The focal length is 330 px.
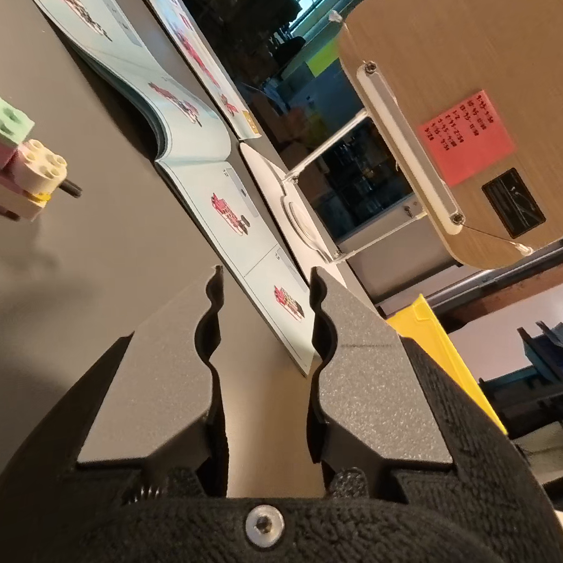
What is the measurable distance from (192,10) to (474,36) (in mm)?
4169

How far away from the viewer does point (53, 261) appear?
0.129 m

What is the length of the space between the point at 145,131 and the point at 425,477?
268 millimetres

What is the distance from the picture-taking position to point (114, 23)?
0.953ft

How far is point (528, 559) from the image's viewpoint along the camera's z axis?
0.049 metres

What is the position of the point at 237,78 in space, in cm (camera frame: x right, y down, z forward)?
(-50.2, -216.7, 364.4)

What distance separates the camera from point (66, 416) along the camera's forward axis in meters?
0.068

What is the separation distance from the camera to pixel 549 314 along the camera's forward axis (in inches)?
172.73

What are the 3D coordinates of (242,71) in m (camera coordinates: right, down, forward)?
(-0.454, -2.291, 3.726)

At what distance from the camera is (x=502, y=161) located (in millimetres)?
386

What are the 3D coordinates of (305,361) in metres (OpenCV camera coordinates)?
(0.018, 0.068, 0.270)

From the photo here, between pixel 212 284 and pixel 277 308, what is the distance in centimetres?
16.2

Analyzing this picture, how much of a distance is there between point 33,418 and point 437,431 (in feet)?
0.377

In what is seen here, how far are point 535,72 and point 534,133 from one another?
0.063 m

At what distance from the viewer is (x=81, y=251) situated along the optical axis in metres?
0.143

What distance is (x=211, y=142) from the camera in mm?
293

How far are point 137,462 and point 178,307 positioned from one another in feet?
0.174

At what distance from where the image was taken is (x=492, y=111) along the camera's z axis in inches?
15.19
